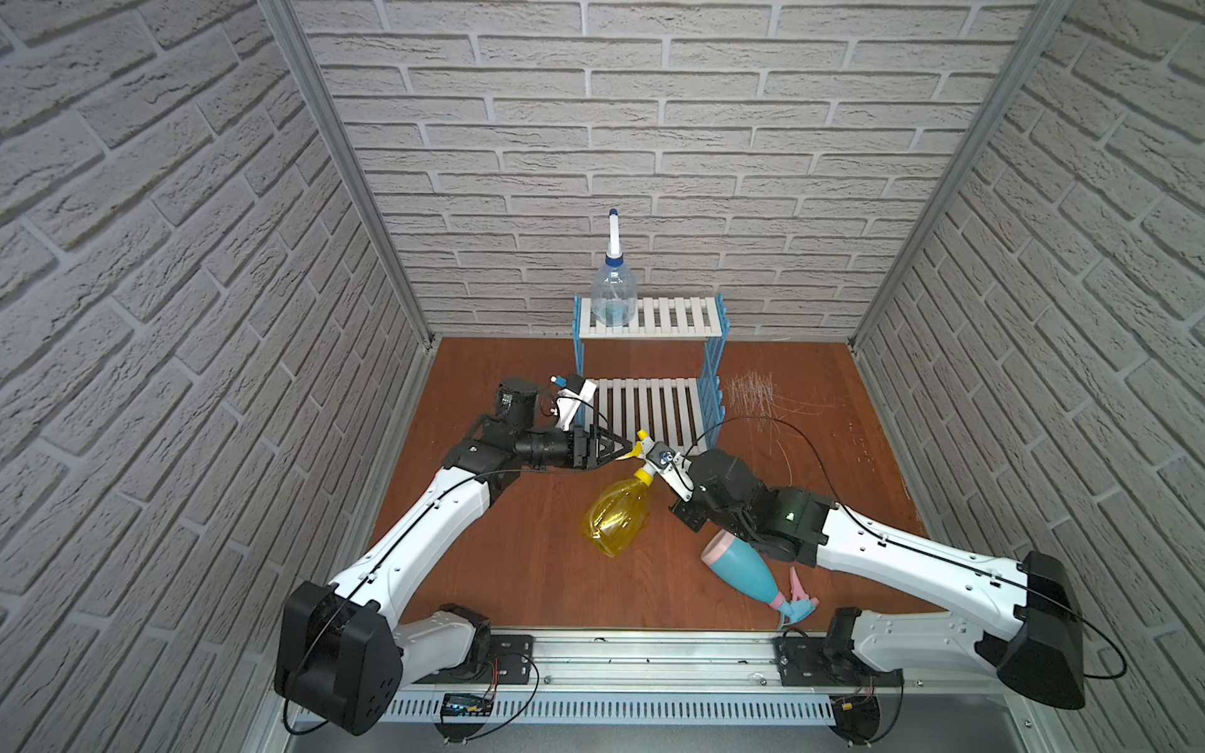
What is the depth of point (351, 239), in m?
0.934
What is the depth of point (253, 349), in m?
0.674
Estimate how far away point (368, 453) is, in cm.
101.0
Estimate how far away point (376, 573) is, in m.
0.436
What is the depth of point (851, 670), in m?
0.648
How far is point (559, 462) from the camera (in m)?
0.677
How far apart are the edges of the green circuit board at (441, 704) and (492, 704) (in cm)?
8.6
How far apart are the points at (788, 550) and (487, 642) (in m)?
0.473
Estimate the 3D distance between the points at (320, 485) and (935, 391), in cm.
124.6
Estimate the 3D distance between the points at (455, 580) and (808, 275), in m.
1.033
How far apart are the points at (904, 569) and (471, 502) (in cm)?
47.2
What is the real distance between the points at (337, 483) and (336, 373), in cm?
21.6
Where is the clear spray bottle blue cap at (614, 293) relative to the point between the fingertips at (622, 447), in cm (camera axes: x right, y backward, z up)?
-1.5, -15.0, 28.0
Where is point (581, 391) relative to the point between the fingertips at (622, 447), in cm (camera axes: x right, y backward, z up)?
-6.4, 2.9, 9.1
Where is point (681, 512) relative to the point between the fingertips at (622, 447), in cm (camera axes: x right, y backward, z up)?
8.7, 7.3, -8.5
